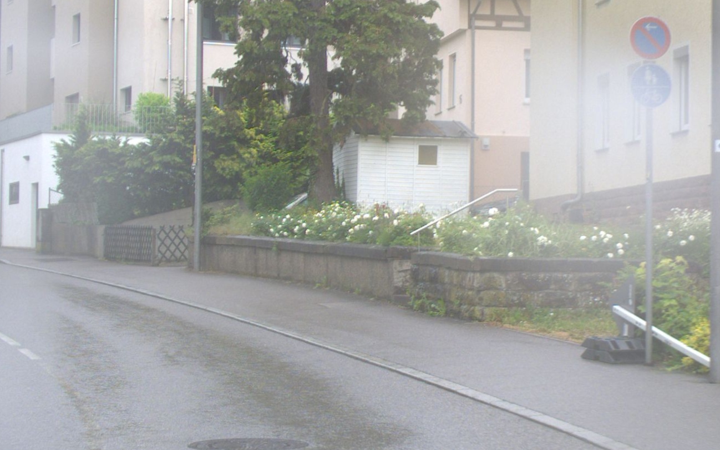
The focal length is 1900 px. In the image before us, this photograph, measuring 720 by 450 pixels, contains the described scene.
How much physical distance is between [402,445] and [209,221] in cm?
2964

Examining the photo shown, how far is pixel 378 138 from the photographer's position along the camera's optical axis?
1567 inches

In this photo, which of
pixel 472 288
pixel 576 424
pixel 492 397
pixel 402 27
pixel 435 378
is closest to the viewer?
pixel 576 424

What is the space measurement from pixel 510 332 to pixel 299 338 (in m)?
2.62

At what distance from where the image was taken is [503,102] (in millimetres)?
48756

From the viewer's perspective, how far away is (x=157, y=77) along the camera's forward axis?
211ft

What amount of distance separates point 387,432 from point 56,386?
5084 mm

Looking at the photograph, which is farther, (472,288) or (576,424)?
(472,288)

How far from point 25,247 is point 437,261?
4047 centimetres

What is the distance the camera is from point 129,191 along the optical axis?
51.8 m

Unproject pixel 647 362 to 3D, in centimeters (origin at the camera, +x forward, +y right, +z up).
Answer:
(1791, 272, -129)

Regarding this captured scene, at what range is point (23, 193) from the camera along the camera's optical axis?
65.6m

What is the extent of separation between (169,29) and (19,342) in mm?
42269

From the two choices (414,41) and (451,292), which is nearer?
(451,292)

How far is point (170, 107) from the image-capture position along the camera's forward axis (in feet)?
203

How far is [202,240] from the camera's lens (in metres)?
51.6

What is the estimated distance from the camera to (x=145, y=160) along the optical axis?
2018 inches

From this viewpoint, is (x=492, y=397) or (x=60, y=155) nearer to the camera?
(x=492, y=397)

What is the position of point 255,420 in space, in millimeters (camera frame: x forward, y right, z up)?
(14114, -772, -1443)

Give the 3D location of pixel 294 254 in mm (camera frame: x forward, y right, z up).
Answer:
(35820, -1233, -557)

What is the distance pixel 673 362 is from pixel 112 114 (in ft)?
157

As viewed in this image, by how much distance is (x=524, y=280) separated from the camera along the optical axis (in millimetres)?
24105

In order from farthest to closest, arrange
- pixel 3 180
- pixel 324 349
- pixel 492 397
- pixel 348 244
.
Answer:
pixel 3 180, pixel 348 244, pixel 324 349, pixel 492 397
